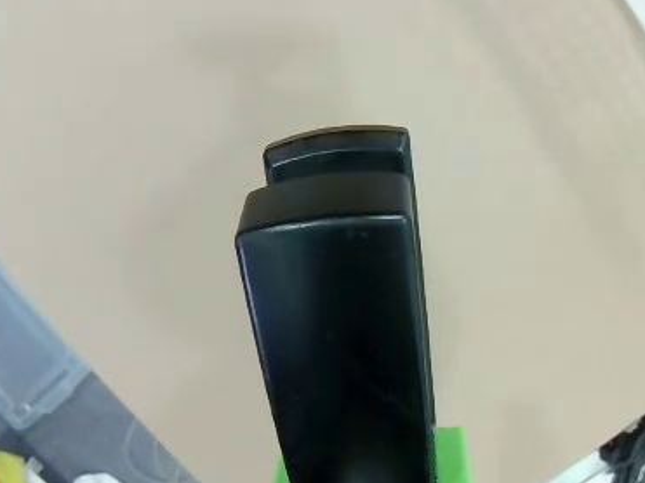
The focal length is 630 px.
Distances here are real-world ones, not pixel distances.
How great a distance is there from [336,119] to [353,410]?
0.29m

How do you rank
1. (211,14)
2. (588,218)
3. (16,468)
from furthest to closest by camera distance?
(16,468) → (588,218) → (211,14)

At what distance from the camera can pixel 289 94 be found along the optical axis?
0.38m

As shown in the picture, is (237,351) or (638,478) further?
(638,478)

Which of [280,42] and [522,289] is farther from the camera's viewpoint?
[522,289]

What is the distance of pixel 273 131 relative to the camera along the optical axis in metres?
0.38

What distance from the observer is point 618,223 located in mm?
395

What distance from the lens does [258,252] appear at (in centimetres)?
9.5

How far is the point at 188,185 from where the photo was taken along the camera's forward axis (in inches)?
15.32

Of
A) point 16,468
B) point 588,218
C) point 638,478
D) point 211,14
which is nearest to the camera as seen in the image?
point 211,14

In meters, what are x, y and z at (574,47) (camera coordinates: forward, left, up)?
(0.369, -0.159, 0.126)

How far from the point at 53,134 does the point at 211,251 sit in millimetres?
130

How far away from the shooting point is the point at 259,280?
9.7 centimetres

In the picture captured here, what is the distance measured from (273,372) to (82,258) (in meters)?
0.33

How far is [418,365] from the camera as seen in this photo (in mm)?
100

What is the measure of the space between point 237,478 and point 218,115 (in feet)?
0.85

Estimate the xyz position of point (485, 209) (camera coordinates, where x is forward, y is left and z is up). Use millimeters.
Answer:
(393, -104, 21)

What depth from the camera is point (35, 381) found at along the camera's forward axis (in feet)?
4.59

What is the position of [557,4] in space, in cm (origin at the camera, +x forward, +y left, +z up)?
(36.2, -14.7, 15.2)

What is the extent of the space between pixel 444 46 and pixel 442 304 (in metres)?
0.17

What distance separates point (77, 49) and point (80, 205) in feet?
0.33

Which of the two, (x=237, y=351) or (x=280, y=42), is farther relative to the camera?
(x=237, y=351)

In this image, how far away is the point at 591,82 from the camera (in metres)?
0.37
